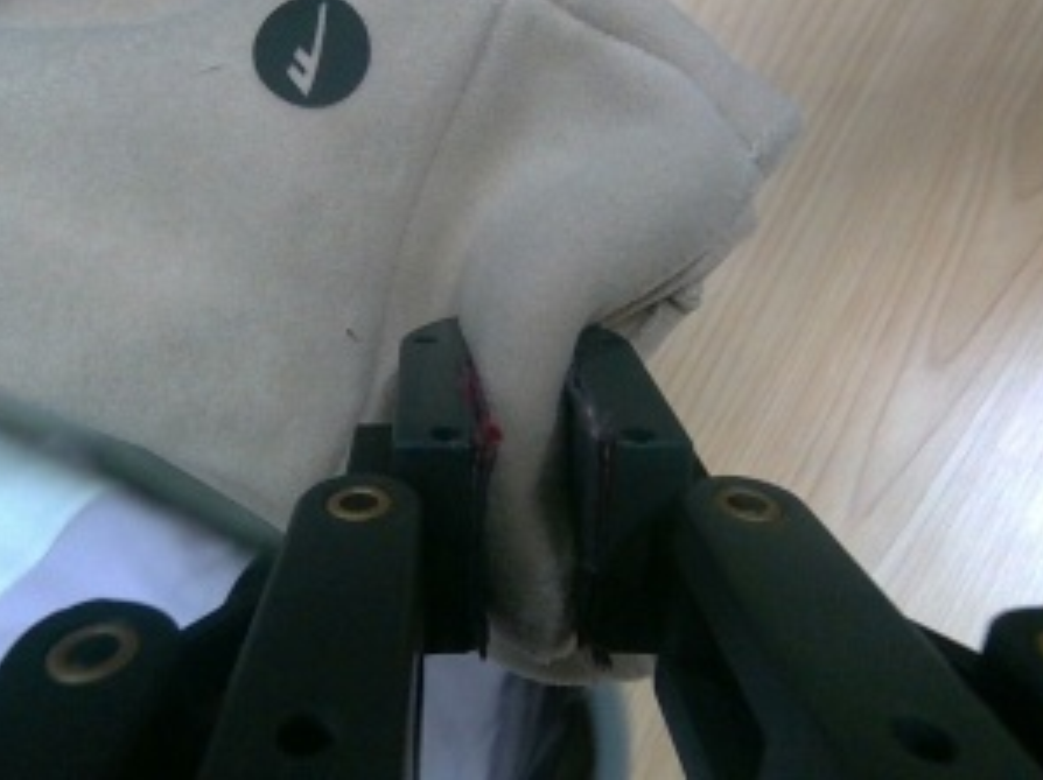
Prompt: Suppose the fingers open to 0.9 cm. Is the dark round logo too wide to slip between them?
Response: Yes

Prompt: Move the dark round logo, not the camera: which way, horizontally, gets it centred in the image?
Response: right

